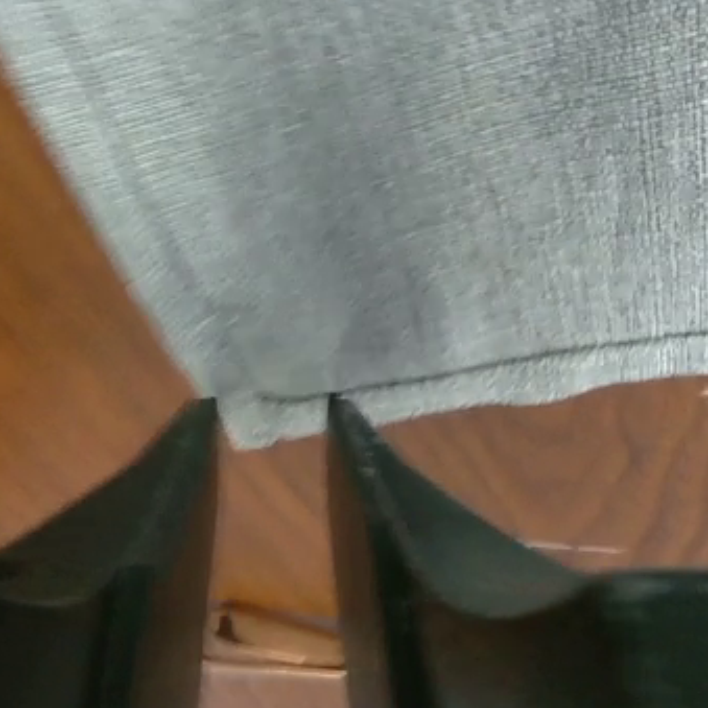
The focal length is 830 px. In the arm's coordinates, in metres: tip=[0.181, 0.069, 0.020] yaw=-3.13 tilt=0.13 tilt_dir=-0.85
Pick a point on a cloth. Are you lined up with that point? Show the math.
Cloth: at (439, 101)
Where the gripper would land: (274, 375)
Error right in the picture ≈ 0.023 m
Error up in the picture ≈ 0.060 m
Picture right, in the arm's axes = (cos(yaw), sin(yaw)) = (cos(-3.13), sin(-3.13)) = (-1.000, -0.012)
Picture up, in the arm's axes = (-sin(yaw), cos(yaw)) = (0.012, -1.000)
Move = error right × picture right + error up × picture up = 0.023 × (-1.000, -0.012) + 0.060 × (0.012, -1.000) = (-0.022, -0.060) m
New position = tip + move = (0.181, 0.069) + (-0.022, -0.060) = (0.159, 0.009) m
Distance to move = √((-0.022)² + (-0.060)²) = 0.064 m
Lined up (within 0.02 m)? 0.064 ≥ 0.02, so no
